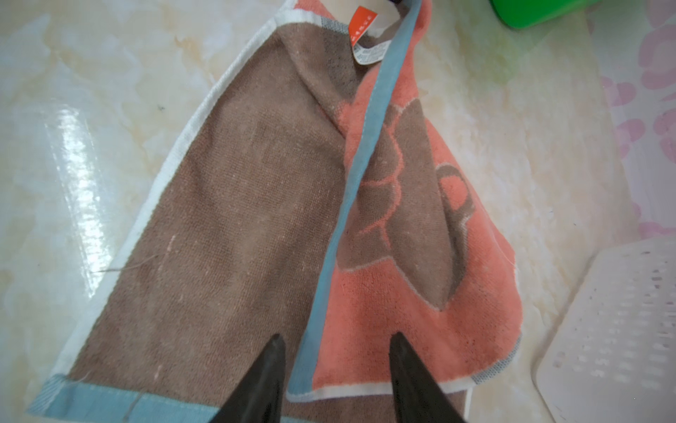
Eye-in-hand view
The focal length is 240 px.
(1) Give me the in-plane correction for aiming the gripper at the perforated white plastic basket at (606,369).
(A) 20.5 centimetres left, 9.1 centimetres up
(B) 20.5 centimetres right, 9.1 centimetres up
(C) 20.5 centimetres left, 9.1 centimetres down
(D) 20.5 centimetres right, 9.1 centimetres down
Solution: D
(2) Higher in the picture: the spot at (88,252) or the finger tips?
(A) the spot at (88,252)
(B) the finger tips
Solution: A
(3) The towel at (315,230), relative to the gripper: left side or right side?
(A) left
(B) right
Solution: A
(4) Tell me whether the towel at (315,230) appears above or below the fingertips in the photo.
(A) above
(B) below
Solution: A
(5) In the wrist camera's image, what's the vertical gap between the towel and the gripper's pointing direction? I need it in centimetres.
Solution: 0.8 centimetres up
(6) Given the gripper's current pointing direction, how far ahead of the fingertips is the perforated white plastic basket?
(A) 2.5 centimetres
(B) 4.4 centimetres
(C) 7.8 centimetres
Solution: B
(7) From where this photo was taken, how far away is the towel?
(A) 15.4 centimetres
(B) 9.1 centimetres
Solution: A
